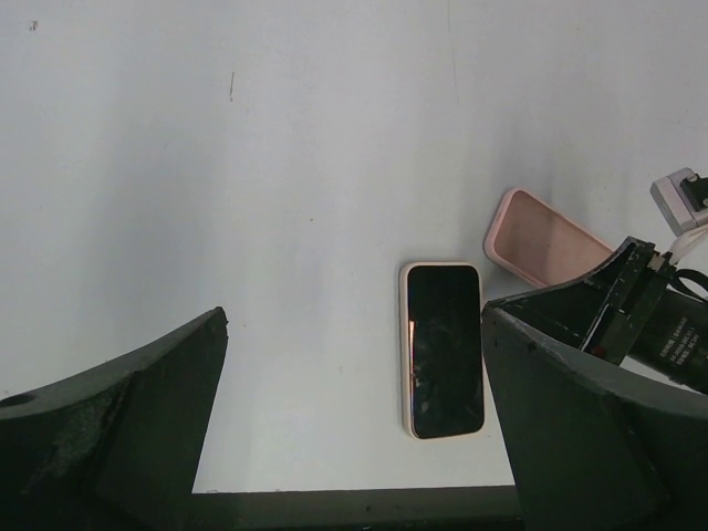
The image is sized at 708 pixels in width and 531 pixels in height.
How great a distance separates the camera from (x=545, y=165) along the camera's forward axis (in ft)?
1.393

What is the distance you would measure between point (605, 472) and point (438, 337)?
0.292 metres

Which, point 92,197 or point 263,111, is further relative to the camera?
point 263,111

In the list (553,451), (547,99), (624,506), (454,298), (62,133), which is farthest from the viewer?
(547,99)

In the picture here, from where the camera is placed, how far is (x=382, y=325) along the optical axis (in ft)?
1.191

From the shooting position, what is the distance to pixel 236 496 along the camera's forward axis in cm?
32.3

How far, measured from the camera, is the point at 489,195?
15.88 inches

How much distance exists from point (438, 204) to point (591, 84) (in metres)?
0.228

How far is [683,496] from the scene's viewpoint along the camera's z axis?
0.199ft

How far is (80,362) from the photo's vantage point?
11.68 inches

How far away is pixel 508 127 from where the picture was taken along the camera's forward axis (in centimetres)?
41.5

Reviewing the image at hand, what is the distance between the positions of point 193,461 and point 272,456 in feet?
0.758

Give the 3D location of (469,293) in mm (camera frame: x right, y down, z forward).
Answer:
(98, 22, 377)

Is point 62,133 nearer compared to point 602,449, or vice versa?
point 602,449

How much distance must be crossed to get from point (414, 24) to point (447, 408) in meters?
0.343

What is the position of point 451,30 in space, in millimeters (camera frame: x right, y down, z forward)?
(89, -225, 404)

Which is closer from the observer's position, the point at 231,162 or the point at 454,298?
the point at 231,162

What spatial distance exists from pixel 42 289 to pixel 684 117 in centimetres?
64.4

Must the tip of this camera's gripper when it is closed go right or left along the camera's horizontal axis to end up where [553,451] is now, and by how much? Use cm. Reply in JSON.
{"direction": "right", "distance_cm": 4.5}

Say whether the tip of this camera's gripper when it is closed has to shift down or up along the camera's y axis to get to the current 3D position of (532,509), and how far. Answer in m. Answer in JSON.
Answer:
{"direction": "down", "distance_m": 0.043}

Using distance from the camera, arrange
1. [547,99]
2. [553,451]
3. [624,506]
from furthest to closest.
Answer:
[547,99]
[553,451]
[624,506]

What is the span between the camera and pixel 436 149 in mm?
390

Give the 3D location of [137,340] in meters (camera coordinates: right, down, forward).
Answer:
(-0.158, 0.051, 0.308)

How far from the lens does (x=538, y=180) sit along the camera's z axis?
421 mm

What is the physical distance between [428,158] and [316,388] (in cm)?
22.1

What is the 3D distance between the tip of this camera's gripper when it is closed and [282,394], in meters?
0.210

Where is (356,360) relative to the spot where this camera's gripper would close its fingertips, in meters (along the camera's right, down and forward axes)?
(0.001, 0.057, 0.205)
